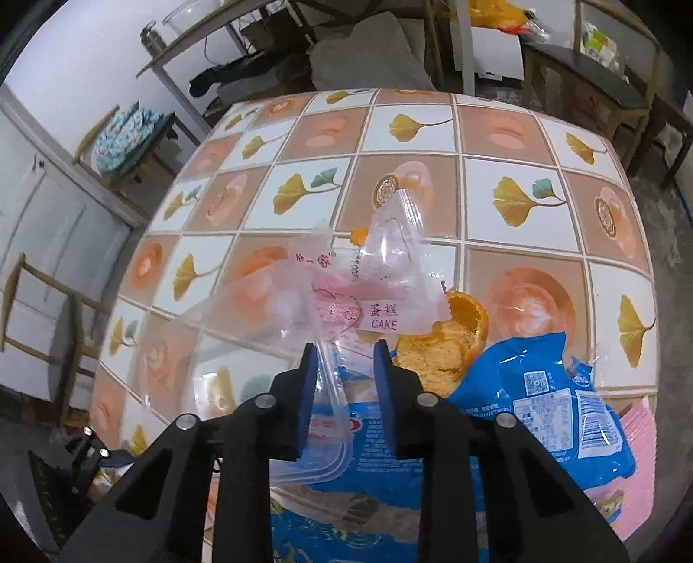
Q: Looking at this photo, would you say the surface at (276, 143) is nearer to the camera than the surface at (296, 211)? Write 1 for yes and 0 for no.
A: 0
Q: I'd like to know which is nearer the camera: the surface at (376, 485) or the surface at (318, 332).
A: Should be the surface at (376, 485).
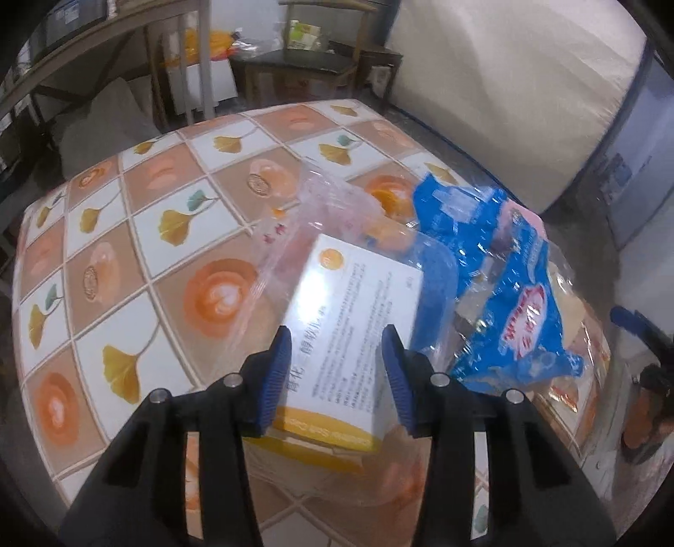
Q: Looking at this photo, would you say the surface at (392, 291) is nearer to the camera than the surface at (290, 149)? Write 1 for yes and 0 for no.
A: 1
Q: I'd like to know which is nearer the camera: the surface at (495, 228) or the surface at (279, 370).
A: Should be the surface at (279, 370).
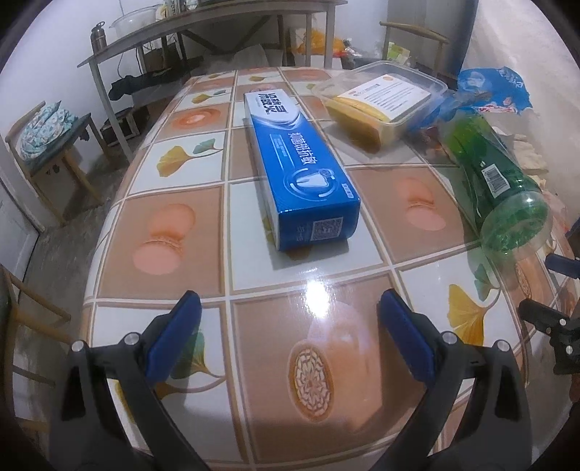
Q: Looking at this photo, would you say the surface at (349, 347) is nearer to the camera than the surface at (433, 146)? Write 1 for yes and 0 for no.
A: 1
Q: I'd like to know which is nearer the camera: the surface at (299, 124) or the surface at (261, 246).
A: Should be the surface at (261, 246).
